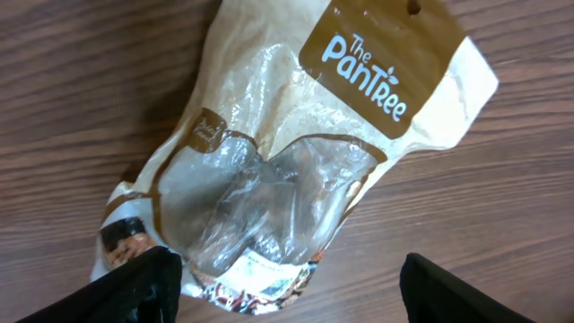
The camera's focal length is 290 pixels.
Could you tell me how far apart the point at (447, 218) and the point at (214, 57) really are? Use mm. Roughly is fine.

The distance separating the point at (447, 218) and the point at (214, 57) is roughly 208 millimetres.

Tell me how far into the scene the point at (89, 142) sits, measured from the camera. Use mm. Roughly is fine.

Measured from the camera, the point at (89, 142) is 163 millimetres away.

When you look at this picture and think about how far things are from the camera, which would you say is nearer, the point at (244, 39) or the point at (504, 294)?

When the point at (244, 39) and the point at (504, 294) are compared by distance to the camera, the closer is the point at (244, 39).

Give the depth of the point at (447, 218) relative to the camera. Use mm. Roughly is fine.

The photo places the point at (447, 218) at a depth of 229 millimetres.

